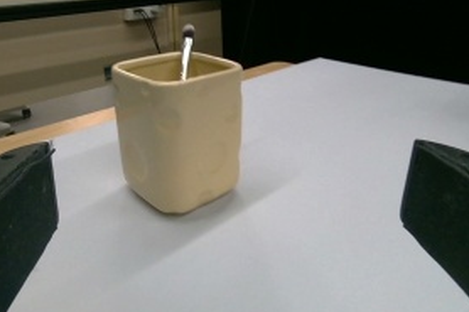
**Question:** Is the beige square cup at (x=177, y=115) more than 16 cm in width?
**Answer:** No

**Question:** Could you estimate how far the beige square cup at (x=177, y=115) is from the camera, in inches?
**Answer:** It's about 9.7 in away.

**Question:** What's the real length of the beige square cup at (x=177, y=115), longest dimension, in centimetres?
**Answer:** Around 13.8 cm long.

